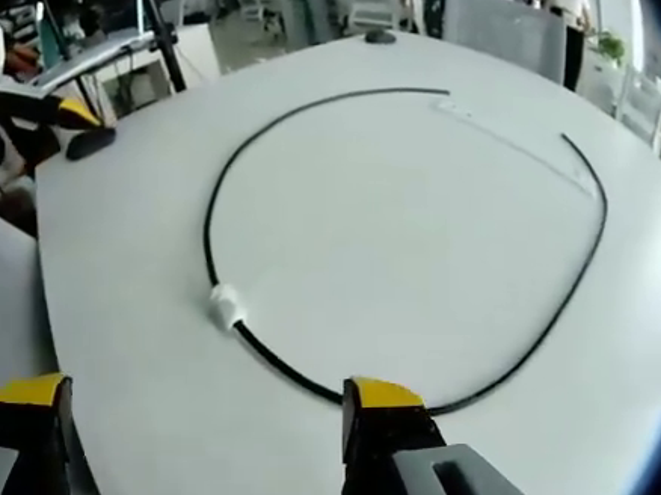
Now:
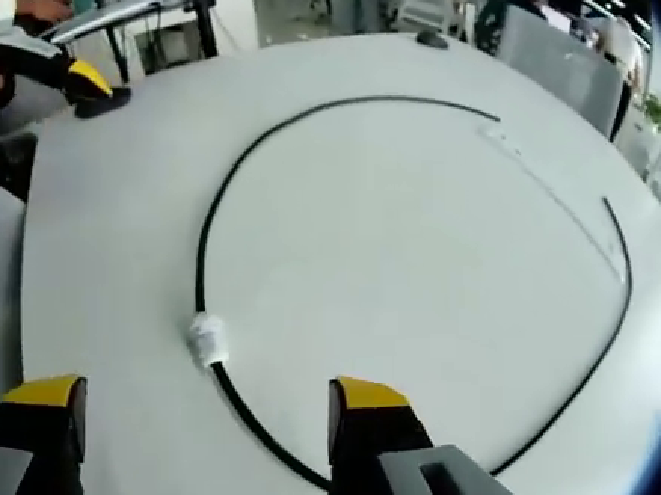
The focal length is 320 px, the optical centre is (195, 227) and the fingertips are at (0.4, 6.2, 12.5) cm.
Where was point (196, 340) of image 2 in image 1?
[217, 308]
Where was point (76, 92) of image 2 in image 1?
[68, 127]
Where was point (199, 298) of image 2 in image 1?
[212, 274]
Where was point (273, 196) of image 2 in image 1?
[260, 190]
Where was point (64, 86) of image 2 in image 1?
[56, 122]
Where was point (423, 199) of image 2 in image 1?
[390, 170]
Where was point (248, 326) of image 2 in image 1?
[261, 295]
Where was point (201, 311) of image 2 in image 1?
[216, 284]
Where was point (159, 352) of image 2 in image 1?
[185, 326]
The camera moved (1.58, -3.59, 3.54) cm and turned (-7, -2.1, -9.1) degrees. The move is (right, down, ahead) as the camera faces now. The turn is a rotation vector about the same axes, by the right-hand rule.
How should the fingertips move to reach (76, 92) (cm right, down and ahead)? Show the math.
In image 1: (68, 127)
Lens distortion: too large to triangulate
Depth by eye ≈ 25.2 cm
Right of the camera ≈ -10.6 cm
Down from the camera ≈ -11.9 cm
Offset = (right, down, depth) - fingertips = (-10.6, -11.9, 25.2) - (0.4, 6.2, 12.5) = (-11.0, -18.1, 12.7) cm
Between the fingers? no
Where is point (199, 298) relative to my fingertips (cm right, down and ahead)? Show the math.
In image 1: (212, 274)
Lens distortion: small
Corrected for the turn = (212, 274) rotated by (7, 2.1, 9.1) degrees = (219, 238)
Disparity in y = 238 - 298 = -60 px
Pixels from centre = 238 - 227 = 11 px
Depth = (focal length · move down - pixels from centre · move ahead) / disparity = (320 · (-3.59) - 11 · 3.54) / (-60) = (-1148.8 - 38.94) / (-60) = -1187.74 / (-60) = 19.8 cm
Right of the camera = (x - centre x) · depth / focal length = (199 - 195) · 19.8 / 320 = 0.2 cm
Down from the camera = (y - centre y) · depth / focal length = (298 - 227) · 19.8 / 320 = 4.4 cm
Offset = (right, down, depth) - fingertips = (0.2, 4.4, 19.8) - (0.4, 6.2, 12.5) = (-0.2, -1.8, 7.3) cm
Between the fingers? no
